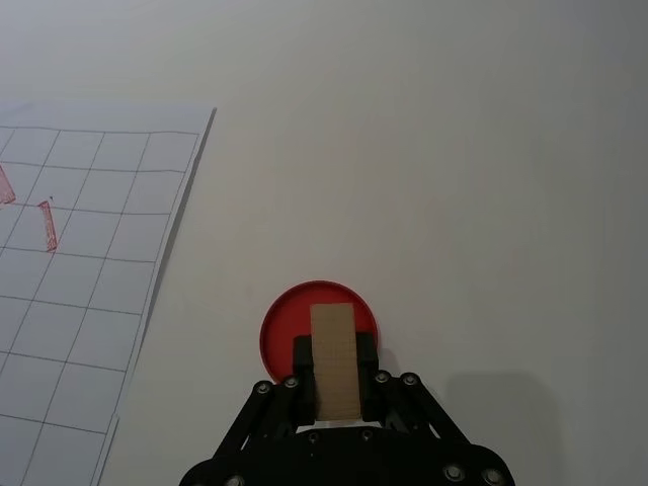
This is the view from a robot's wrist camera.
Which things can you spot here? A black gripper, a tan block, a round red object, paper with a grid
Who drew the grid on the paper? I can't tell who drew it from the photo.
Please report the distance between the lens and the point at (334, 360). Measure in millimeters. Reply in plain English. Seen from the camera, the point at (334, 360) lies at a depth of 160 millimetres.
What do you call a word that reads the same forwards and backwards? A palindrome
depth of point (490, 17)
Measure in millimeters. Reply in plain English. Relative to the camera, point (490, 17) sits at a depth of 299 millimetres.
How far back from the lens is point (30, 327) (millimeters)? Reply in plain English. By my estimate, point (30, 327) is 249 millimetres from the camera.
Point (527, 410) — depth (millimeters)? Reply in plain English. The distance between the lens and point (527, 410) is 204 millimetres.
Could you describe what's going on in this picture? A black gripper holds a tan rectangular block over a round red object on a pale surface, with a sheet of gridded paper off to the left.
